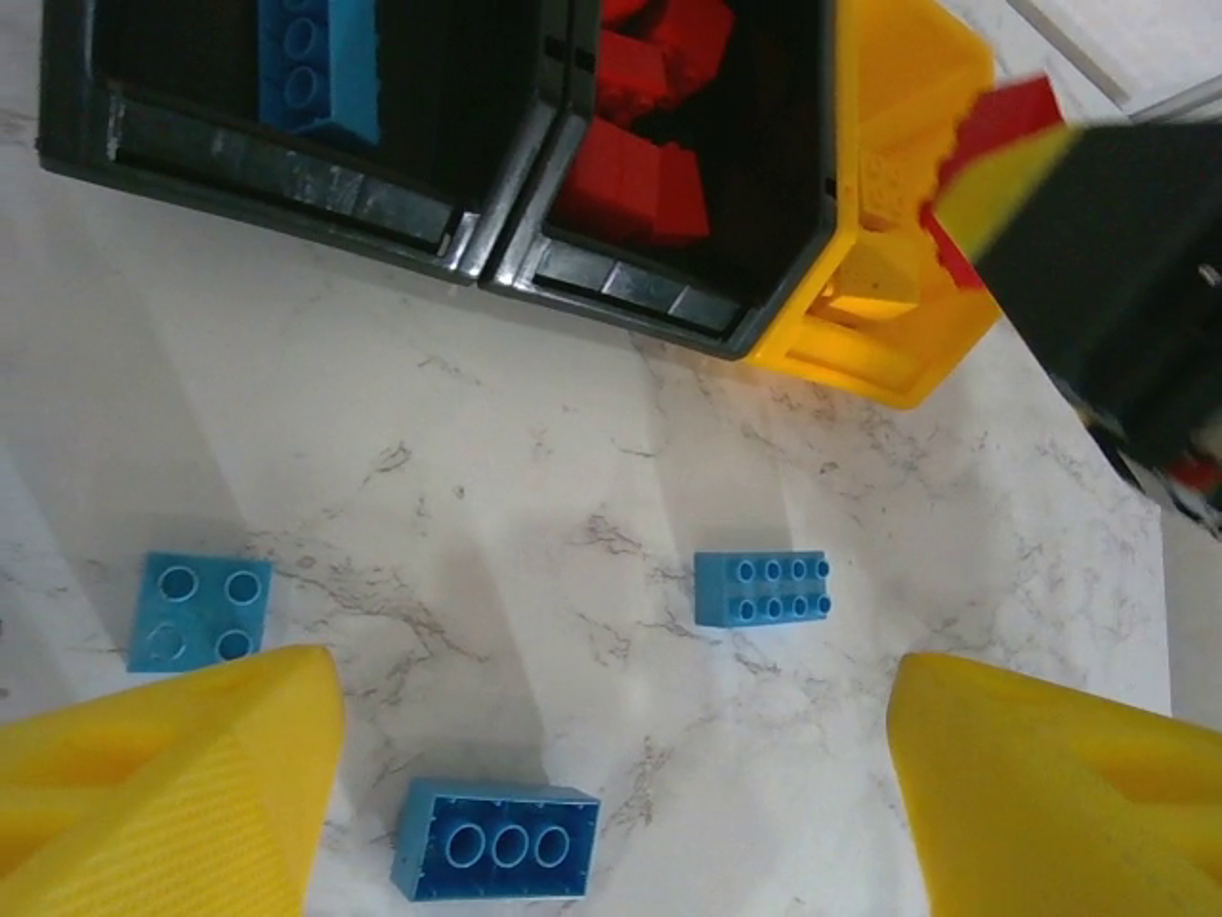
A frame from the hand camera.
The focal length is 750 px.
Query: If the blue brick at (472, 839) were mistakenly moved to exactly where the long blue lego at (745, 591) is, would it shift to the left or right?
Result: right
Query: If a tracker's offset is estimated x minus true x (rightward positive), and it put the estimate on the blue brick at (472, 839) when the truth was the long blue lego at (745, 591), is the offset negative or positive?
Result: negative
